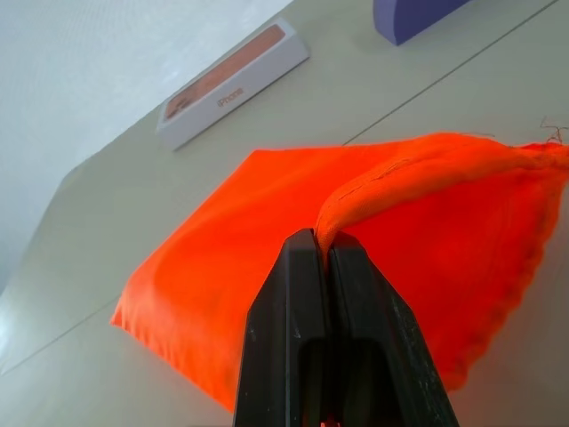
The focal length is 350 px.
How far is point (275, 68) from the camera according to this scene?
1.138 feet

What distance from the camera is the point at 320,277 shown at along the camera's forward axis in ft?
0.230

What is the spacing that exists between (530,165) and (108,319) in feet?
0.840

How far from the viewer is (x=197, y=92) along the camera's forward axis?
382 millimetres

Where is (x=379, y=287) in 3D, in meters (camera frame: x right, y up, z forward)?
(0.018, -0.014, 0.068)

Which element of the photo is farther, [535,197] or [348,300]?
[535,197]

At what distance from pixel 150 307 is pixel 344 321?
150mm

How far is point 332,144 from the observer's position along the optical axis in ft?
0.739

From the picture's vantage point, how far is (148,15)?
1.851 feet

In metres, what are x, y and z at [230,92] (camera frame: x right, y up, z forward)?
(-0.056, 0.125, 0.356)

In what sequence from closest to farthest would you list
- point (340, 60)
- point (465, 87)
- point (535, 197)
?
1. point (535, 197)
2. point (465, 87)
3. point (340, 60)

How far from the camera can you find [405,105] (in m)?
0.211

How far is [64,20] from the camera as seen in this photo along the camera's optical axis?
560mm

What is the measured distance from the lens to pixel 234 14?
0.562 metres

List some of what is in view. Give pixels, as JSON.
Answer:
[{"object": "orange pouch", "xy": [373, 230]}]

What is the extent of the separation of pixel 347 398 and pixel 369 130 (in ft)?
0.582

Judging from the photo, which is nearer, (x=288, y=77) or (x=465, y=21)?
(x=465, y=21)

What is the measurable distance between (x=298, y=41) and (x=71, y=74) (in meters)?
0.495
